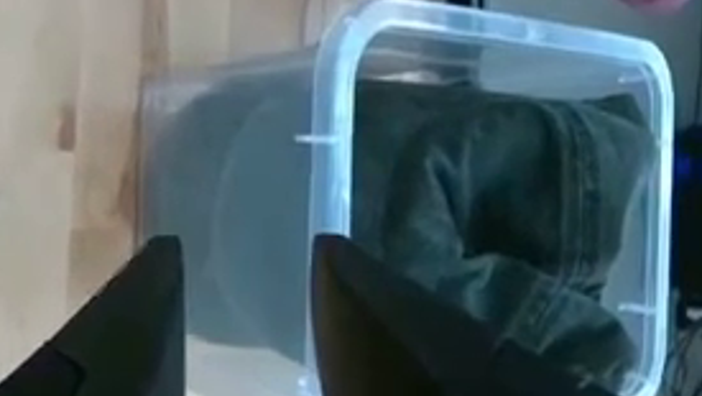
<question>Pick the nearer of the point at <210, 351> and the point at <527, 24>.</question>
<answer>the point at <527, 24></answer>
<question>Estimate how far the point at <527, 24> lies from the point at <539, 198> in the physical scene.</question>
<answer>about 7.9 centimetres</answer>
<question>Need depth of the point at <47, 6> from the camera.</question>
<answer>about 35.4 centimetres</answer>
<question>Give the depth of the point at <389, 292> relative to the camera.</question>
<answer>about 9.1 centimetres</answer>
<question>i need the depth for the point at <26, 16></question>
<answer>about 34.8 centimetres</answer>
